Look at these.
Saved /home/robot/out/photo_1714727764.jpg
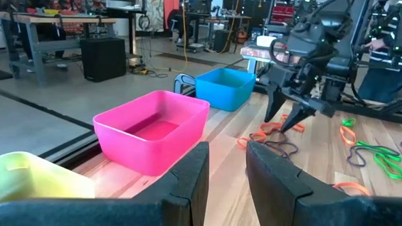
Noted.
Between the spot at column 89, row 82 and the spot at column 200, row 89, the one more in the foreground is the spot at column 200, row 89.
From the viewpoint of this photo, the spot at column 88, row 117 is 2.34 m away.
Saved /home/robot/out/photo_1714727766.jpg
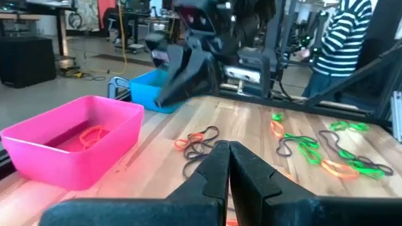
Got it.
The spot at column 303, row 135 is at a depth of 0.55 m.
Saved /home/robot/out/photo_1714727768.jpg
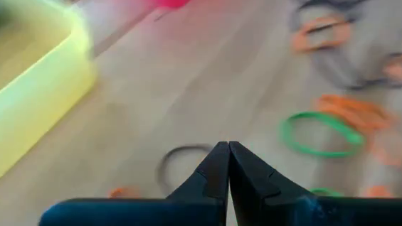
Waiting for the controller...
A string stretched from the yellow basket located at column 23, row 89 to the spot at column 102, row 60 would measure 0.09 m.
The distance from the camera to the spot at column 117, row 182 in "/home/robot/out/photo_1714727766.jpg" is 0.34 m.
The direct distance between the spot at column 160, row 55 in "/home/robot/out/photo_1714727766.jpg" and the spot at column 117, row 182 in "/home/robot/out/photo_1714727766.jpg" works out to 0.19 m.
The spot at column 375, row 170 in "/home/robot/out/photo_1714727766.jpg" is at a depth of 0.43 m.
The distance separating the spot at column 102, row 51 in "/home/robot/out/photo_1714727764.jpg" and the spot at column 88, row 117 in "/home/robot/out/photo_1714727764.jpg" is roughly 1.29 m.
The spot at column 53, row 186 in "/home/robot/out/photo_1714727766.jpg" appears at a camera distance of 0.32 m.
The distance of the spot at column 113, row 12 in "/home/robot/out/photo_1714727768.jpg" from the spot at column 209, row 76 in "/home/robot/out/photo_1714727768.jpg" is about 0.13 m.
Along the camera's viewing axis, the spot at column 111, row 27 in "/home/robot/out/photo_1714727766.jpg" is 4.54 m out.
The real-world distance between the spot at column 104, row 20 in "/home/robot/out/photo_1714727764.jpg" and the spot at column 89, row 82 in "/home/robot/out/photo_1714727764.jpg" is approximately 0.96 m.
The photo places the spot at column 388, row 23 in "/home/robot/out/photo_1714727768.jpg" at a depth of 0.29 m.
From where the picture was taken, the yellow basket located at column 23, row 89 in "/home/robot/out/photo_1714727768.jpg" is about 0.14 m away.
